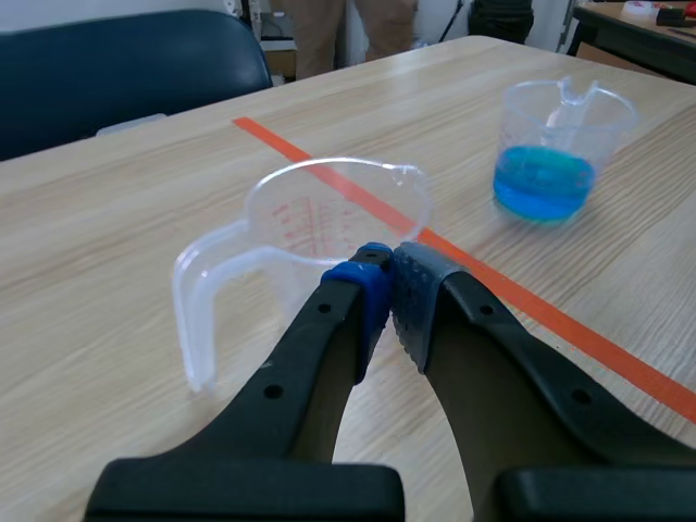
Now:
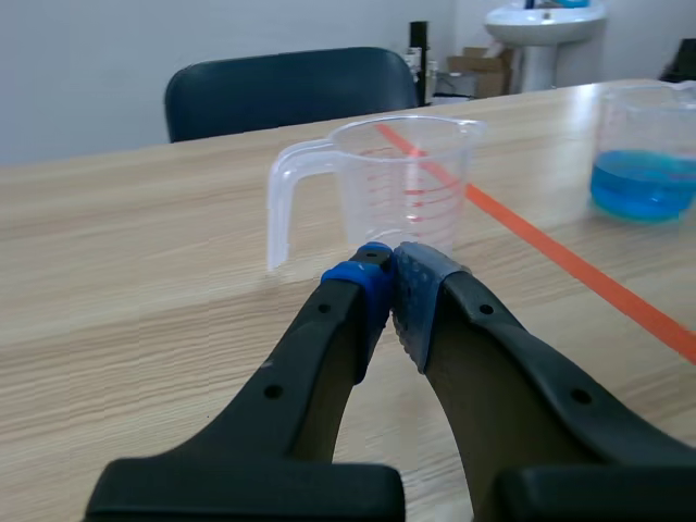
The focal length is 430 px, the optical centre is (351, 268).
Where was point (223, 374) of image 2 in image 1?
out of view
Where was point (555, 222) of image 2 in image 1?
[476, 237]
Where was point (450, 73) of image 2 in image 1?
[273, 13]
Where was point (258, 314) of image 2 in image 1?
hidden
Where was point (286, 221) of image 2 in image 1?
[210, 331]
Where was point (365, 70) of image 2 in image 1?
[202, 42]
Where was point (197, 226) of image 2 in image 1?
[58, 326]
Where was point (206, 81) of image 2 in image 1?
out of view
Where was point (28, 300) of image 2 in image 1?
out of view
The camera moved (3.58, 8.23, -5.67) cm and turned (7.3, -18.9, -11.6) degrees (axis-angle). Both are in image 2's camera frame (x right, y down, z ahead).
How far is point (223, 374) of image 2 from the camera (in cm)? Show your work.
In image 1: out of view, so can't triangulate
Depth by eye ≈ 22.4 cm
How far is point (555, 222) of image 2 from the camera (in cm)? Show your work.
In image 1: (476, 237)
Lens distortion: small
Corrected for the turn = (476, 237) rotated by (-7.3, 18.9, 11.6) degrees = (652, 338)
Shift in y = 338 − 222 = 116 px
Pixels from centre = 338 − 268 = 70 px
Depth = (focal length × move down − pixels from centre × move ahead) / shift = (430 × 8.23 − 70 × (-5.67)) / 116 = (3538.9 − (-396.9)) / 116 = 3935.8 / 116 = 33.9 cm
